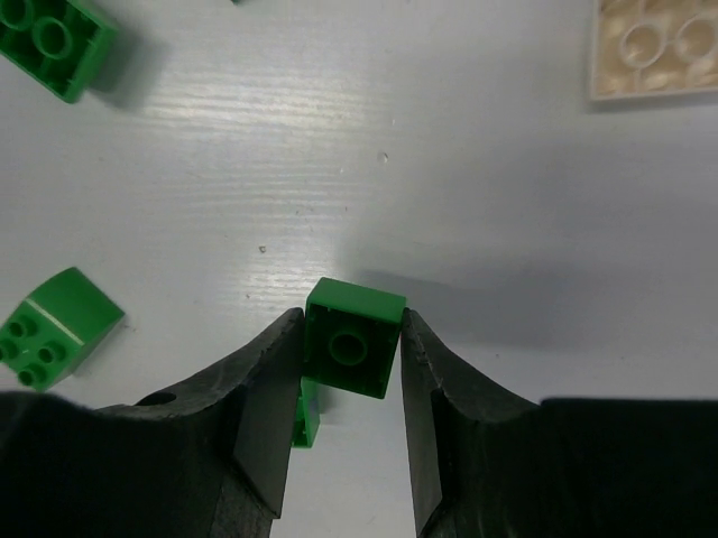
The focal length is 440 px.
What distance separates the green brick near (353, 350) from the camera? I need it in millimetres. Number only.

146

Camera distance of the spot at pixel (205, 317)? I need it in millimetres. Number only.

196

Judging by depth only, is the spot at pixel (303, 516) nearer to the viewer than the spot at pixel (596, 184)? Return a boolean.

false

